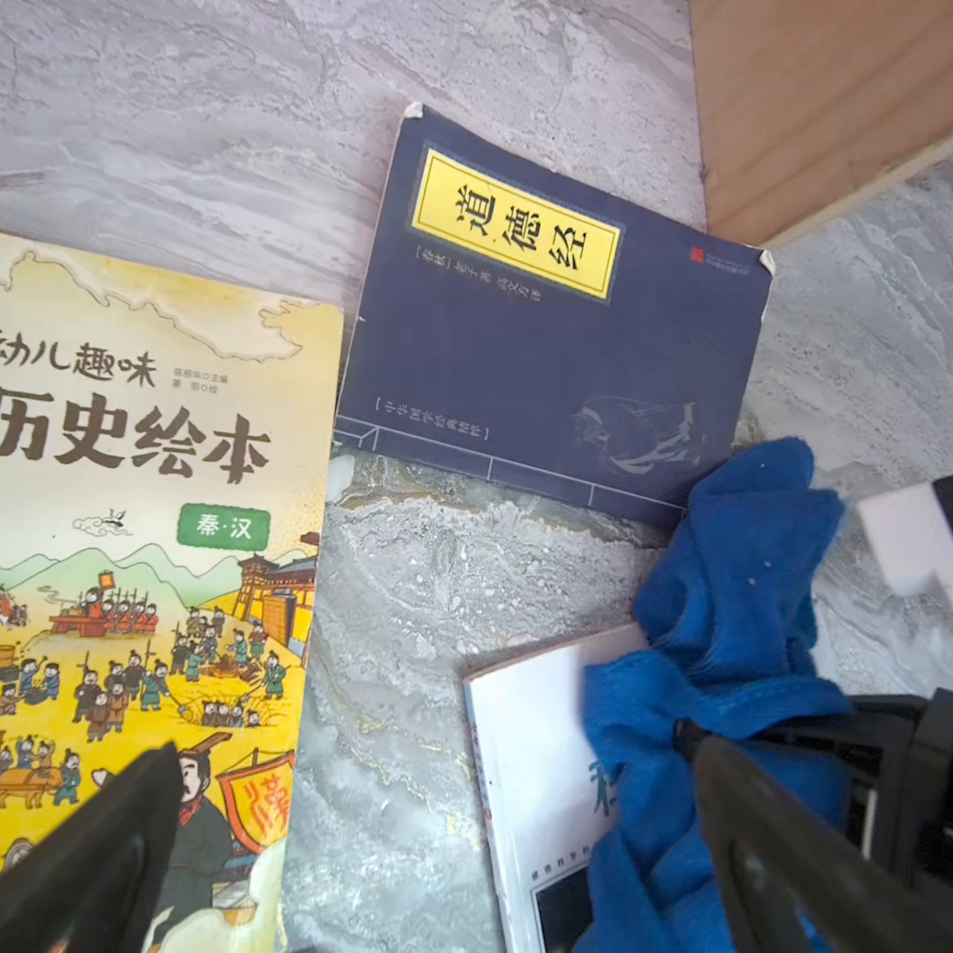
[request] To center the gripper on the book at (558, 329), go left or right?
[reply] right
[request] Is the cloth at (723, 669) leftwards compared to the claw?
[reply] No
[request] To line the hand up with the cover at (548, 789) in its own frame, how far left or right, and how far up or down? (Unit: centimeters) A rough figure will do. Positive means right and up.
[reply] 5, -12
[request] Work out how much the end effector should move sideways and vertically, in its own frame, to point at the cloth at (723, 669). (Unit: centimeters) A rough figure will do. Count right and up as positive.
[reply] 11, -7
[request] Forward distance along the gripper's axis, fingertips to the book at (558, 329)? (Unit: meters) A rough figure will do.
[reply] 0.17
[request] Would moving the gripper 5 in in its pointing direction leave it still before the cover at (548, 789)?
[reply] No
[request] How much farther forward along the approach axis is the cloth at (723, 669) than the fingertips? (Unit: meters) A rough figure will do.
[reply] 0.09
